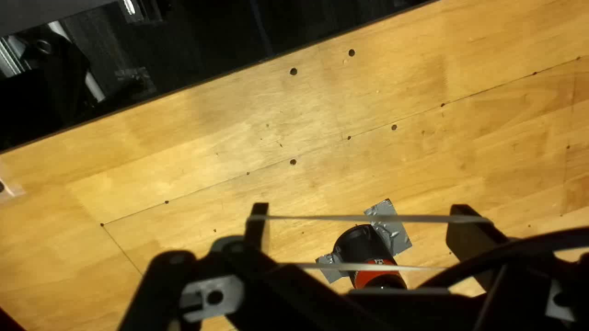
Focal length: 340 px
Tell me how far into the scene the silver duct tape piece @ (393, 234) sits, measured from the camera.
Roughly 60.1 centimetres
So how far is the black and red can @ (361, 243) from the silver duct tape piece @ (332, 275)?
Roughly 10.4 centimetres
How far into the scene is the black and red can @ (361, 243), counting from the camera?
Roughly 56.1 centimetres
